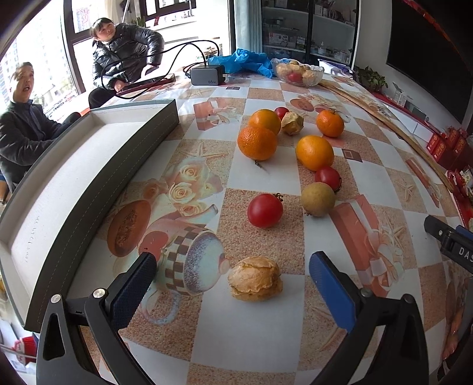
what's the real distance the large orange at pixel <314, 151> to the blue plastic bag at pixel <244, 59>
No need to be exact. Spell it out. Thirty-four centimetres
Determine whether the cherry tomato at pixel <265, 209> is narrower than 1 centimetre. Write 1 for yes and 0 for no. 0
I'd like the distance from the camera to the blue plastic bag. No need to be exact. Spell it out. Thirty-two centimetres
